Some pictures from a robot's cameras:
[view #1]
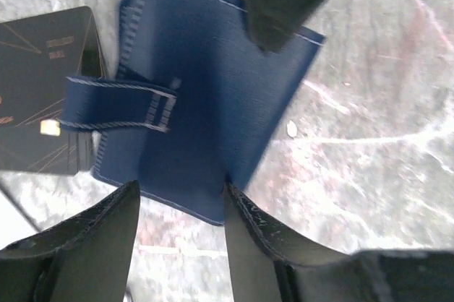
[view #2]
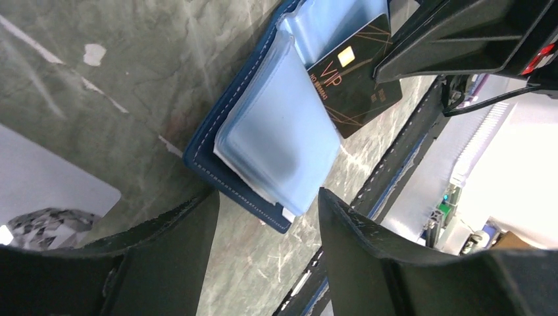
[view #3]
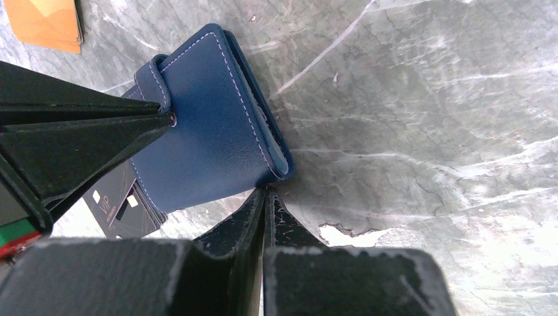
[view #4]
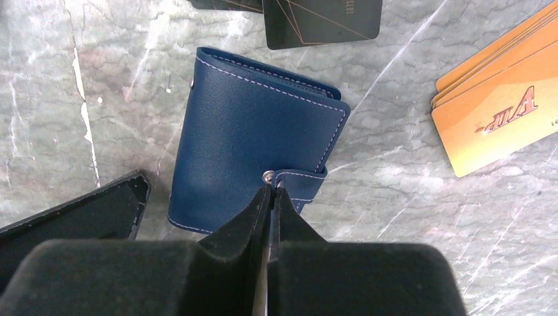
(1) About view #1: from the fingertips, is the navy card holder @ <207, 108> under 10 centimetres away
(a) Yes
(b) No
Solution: a
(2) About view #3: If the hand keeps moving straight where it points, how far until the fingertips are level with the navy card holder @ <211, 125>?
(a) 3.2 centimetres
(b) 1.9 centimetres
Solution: b
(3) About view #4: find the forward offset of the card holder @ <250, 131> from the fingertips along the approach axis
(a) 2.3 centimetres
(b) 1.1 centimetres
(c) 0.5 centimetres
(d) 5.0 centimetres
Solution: a
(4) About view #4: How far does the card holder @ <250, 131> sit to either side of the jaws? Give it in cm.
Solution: left by 1.2 centimetres
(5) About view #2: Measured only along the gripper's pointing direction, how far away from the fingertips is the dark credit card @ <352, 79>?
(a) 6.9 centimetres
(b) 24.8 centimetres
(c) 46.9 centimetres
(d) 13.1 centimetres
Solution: a
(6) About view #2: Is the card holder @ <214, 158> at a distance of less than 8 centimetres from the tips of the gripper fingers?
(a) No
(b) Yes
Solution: b
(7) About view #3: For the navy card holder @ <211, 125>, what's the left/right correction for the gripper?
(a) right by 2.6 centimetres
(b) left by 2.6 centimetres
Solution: b
